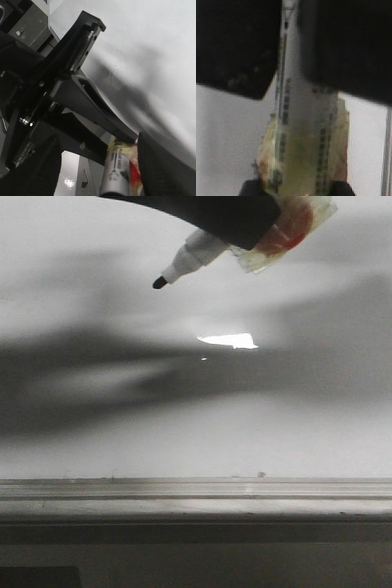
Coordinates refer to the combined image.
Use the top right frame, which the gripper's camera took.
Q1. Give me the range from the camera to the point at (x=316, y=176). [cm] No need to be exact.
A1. Depth: 10 cm.

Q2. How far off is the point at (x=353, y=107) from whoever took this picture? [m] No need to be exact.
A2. Roughly 0.27 m from the viewpoint.

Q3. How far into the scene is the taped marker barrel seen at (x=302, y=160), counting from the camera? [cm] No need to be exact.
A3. Roughly 10 cm.

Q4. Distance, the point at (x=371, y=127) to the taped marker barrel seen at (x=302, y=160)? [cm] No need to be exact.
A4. Estimated: 17 cm.

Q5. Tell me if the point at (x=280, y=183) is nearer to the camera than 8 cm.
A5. no

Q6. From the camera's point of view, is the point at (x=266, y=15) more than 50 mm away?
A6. yes

